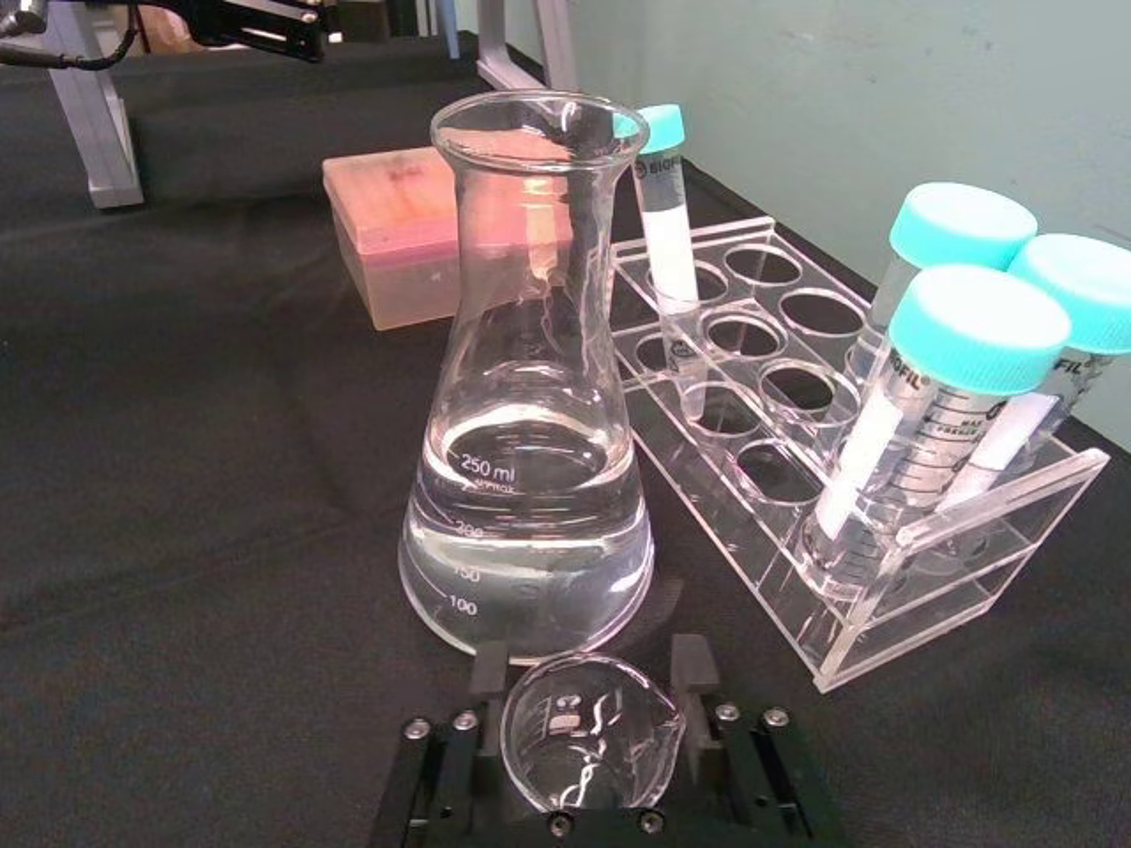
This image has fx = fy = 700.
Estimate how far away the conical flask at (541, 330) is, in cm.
18.9
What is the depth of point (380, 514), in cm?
25.5
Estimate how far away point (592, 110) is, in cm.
15.2
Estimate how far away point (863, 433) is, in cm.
18.1
